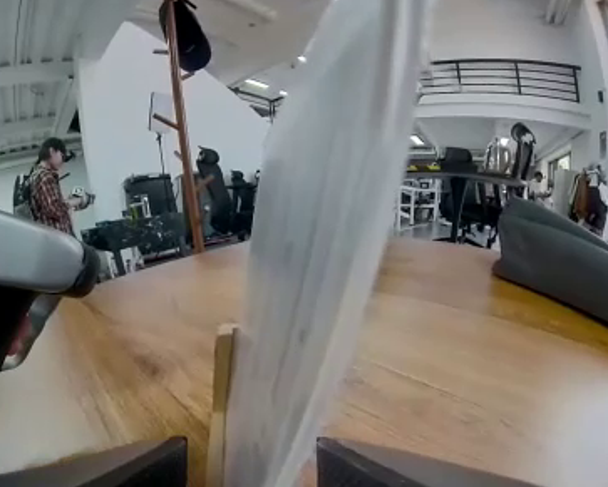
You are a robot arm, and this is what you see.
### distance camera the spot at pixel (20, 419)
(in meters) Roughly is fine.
Roughly 0.08 meters from the viewpoint.

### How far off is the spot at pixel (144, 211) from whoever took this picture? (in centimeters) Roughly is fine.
That's 172 centimeters.

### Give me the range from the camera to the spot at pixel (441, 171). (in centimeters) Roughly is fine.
About 154 centimeters from the camera.

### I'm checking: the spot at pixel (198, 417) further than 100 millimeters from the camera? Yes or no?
yes

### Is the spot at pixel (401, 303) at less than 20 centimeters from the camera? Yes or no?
no

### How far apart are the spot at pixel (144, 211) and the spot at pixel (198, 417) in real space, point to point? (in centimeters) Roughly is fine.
~200 centimeters

